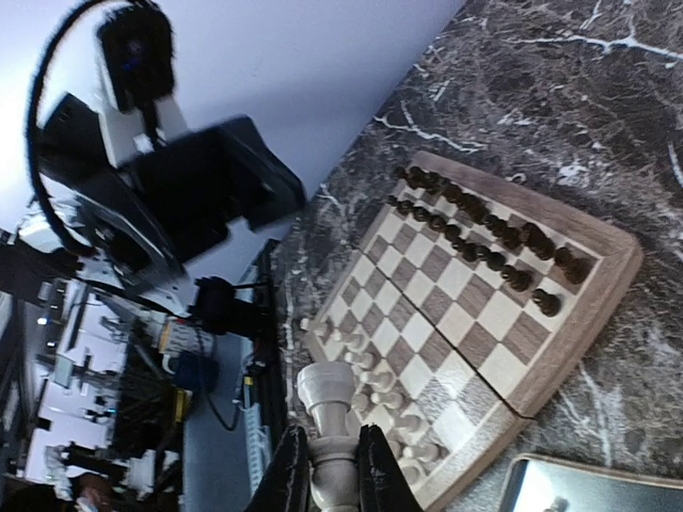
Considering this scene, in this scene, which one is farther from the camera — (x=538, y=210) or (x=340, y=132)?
(x=340, y=132)

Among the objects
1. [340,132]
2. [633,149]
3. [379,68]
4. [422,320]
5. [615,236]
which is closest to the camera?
[615,236]

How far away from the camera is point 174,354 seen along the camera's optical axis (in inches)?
30.27

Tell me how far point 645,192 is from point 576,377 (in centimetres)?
14.7

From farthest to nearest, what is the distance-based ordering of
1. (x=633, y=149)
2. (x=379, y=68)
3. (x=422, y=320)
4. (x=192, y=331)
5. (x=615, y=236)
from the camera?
(x=192, y=331) > (x=379, y=68) > (x=422, y=320) > (x=633, y=149) > (x=615, y=236)

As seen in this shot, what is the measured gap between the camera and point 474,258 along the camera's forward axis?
0.970 ft

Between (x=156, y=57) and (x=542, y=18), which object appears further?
(x=542, y=18)

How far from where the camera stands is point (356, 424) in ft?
1.111

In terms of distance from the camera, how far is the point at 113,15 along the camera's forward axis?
4.70 inches

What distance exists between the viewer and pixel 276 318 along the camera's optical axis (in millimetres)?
630

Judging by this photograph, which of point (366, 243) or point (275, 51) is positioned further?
point (275, 51)

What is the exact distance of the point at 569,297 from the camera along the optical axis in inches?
8.39

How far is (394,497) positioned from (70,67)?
701 mm

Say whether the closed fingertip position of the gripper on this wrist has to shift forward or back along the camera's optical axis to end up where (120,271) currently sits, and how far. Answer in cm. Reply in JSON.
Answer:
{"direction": "forward", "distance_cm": 7.8}

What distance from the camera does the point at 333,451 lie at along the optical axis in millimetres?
82

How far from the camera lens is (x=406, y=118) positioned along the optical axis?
52.4cm

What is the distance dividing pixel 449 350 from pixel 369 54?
534 mm

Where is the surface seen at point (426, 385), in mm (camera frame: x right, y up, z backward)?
(80, -109, -290)

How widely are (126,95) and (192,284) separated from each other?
1.503ft

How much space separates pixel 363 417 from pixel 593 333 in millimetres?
226

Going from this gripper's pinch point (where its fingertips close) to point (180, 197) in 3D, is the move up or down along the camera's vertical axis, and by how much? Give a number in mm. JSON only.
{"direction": "up", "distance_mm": 84}

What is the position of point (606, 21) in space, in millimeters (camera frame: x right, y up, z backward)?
(293, 250, -256)

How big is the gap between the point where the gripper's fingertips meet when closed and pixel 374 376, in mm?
241

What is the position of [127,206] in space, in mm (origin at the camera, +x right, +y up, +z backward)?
(-84, 21, -134)

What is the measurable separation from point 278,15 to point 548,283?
1.867 ft

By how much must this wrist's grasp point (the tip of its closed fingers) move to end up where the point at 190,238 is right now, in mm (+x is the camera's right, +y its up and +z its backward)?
(-81, 62, -104)

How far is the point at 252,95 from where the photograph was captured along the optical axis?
599mm
